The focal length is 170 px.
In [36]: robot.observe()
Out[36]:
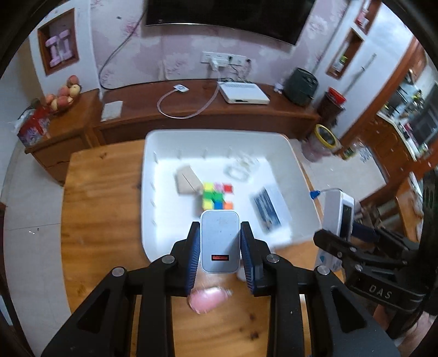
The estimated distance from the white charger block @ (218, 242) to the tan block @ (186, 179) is 23.5 centimetres.
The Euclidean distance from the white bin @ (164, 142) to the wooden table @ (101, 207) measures 19.2 centimetres.
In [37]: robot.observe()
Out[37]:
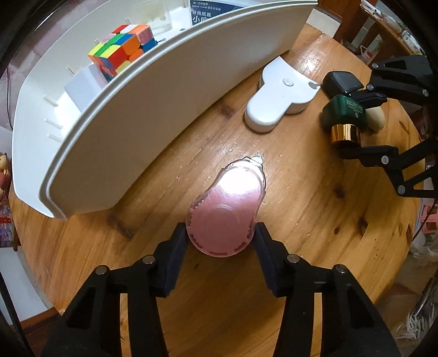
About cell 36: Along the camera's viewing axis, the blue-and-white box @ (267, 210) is 32.3 centimetres out.
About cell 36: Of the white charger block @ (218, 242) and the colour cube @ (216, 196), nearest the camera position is the white charger block.
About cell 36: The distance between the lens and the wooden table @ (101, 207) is 28.4 centimetres.
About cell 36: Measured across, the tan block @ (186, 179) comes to 4.4 centimetres.
